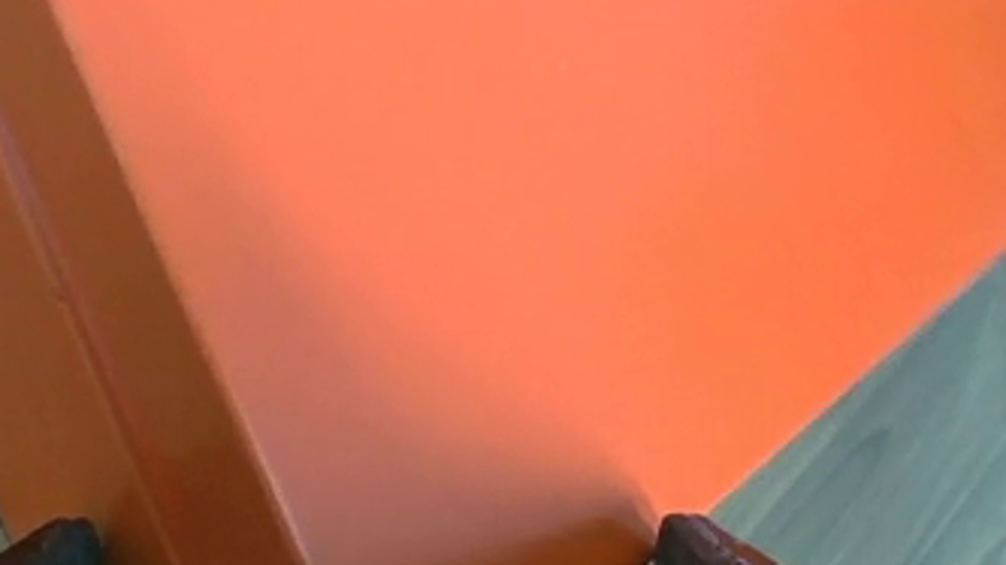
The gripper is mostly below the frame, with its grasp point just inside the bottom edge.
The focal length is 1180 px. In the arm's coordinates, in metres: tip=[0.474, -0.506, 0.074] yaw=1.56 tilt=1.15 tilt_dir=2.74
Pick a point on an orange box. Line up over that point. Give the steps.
Orange box: at (409, 110)
Where the gripper would land: (373, 545)
Offset right in the picture ~ -0.010 m, ignoring height (the point only appears right of the landing spot because of the viewpoint)
Offset up in the picture ~ 0.049 m
Picture right, in the arm's axes = (cos(yaw), sin(yaw)) = (cos(1.56), sin(1.56)) = (0.011, 1.000)
Picture up, in the arm's axes = (-sin(yaw), cos(yaw)) = (-1.000, 0.011)
Move = offset right * picture right + offset up * picture up = -0.010 * (0.011, 1.000) + 0.049 * (-1.000, 0.011) = (-0.049, -0.009) m
Goal = tip + move = (0.474, -0.506) + (-0.049, -0.009) = (0.425, -0.515) m
Distance to move = sqrt((-0.049)**2 + (-0.009)**2) = 0.050 m
Lined up to begin with (within 0.02 m)? 0.050 >= 0.02, so no
